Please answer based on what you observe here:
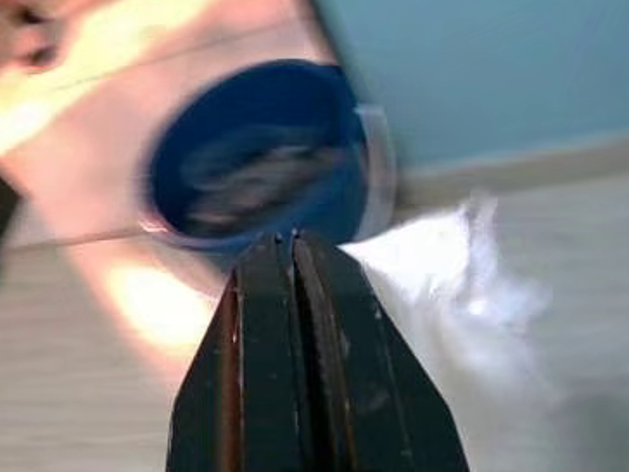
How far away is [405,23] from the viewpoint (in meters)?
0.786

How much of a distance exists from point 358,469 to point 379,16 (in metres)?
0.766

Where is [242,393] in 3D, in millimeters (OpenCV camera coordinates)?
(-7, 16, 71)

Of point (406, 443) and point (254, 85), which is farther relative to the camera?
point (254, 85)

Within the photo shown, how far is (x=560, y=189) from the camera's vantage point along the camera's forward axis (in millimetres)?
973

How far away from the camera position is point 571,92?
0.841 m

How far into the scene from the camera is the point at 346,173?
769mm

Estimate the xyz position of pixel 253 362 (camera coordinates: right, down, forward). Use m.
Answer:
(-0.007, 0.013, 0.075)

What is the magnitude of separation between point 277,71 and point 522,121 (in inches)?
12.02

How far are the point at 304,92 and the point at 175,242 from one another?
25.2 centimetres

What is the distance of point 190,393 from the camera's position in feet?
0.252

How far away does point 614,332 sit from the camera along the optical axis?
2.870ft

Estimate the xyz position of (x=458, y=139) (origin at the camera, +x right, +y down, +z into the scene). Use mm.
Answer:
(183, -126, 931)

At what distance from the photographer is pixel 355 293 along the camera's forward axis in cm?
9.0

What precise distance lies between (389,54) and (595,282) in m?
0.369

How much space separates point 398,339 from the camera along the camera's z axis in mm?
85

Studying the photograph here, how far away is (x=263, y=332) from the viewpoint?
0.078 meters

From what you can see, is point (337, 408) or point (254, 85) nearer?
point (337, 408)

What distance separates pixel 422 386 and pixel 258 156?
0.858 m

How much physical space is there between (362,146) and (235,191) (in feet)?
0.529
